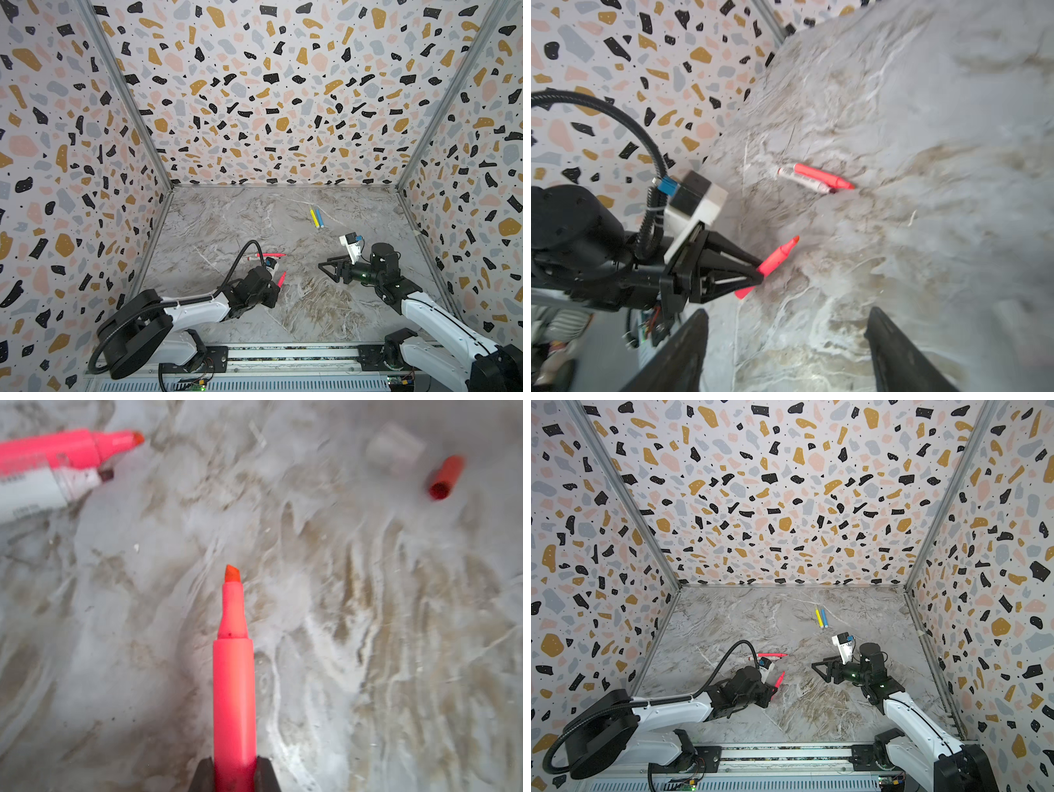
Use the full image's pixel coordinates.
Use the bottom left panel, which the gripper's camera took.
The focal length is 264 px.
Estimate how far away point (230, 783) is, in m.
0.085
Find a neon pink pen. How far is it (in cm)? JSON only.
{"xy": [234, 673], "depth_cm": 9.0}
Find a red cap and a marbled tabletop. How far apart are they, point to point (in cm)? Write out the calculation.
Red cap: pixel (446, 478), depth ≈ 21.0 cm
Marbled tabletop: pixel (395, 665), depth ≈ 17.0 cm
Difference in the image plane ≈ 14.8 cm
Depth difference = 21.0 − 17.0 = 4.0 cm
Distance = √(difference in the image plane² + depth difference²) = √(14.8² + 4.0²) = 15.3 cm
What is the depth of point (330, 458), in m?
0.190
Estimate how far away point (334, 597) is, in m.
0.165
